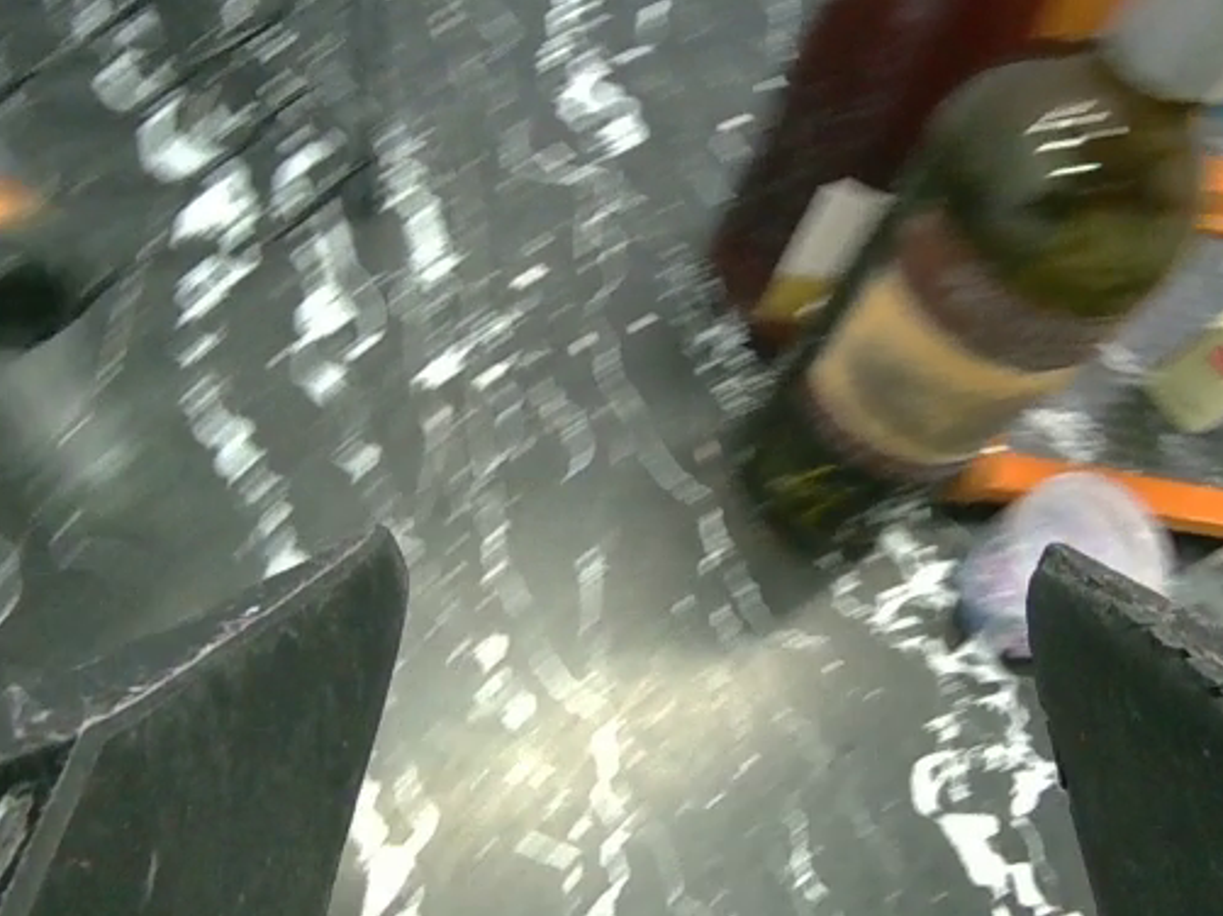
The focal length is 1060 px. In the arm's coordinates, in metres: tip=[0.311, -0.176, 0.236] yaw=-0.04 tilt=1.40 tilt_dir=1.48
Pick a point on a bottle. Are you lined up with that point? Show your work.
Bottle: at (1026, 242)
Spot straight below the gripper: (522, 813)
Gap right in the image ≈ 0.086 m
Gap up in the image ≈ 0.104 m
Image right, in the arm's axes = (cos(yaw), sin(yaw)) = (cos(-0.04), sin(-0.04)) = (0.999, -0.040)
Image up, in the arm's axes = (-sin(yaw), cos(yaw)) = (0.040, 0.999)
Move = gap right × image right + gap up × image up = 0.086 × (0.999, -0.040) + 0.104 × (0.040, 0.999) = (0.090, 0.100) m
Target = tip + move = (0.311, -0.176) + (0.090, 0.100) = (0.401, -0.076) m
Distance to move = √(0.090² + 0.100²) = 0.135 m
Lined up (within 0.02 m)? 0.135 ≥ 0.02, so no
